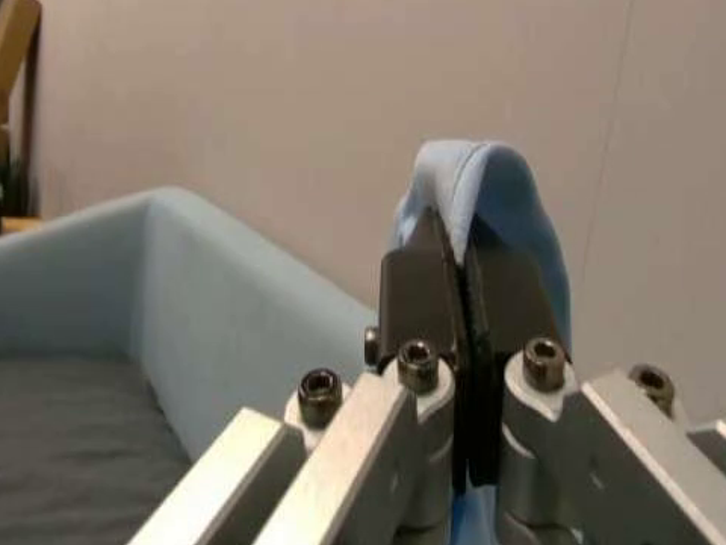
Estimate the camera's range to the point at column 371, row 265. Tell me briefly. Answer: Depth: 0.888 meters.
Which is at less depth: the point at column 636, row 186 or the point at column 106, row 321? Answer in a sentence. Answer: The point at column 636, row 186 is closer to the camera.
Figure out the depth difference between the point at column 200, row 52 and the closer point at column 133, row 433
Tell me briefly. Answer: 0.269 meters behind.
How far back from the lens is the point at column 655, row 143? Tell me briefly. Answer: Maybe 0.521 meters.
How far are the point at column 133, row 433 and the point at column 371, row 265 from each other? Answer in a sentence. Answer: I'd say 0.650 meters.
Estimate the camera's range to the point at column 210, row 44. Answer in a sentence. Answer: I'd estimate 1.367 meters.
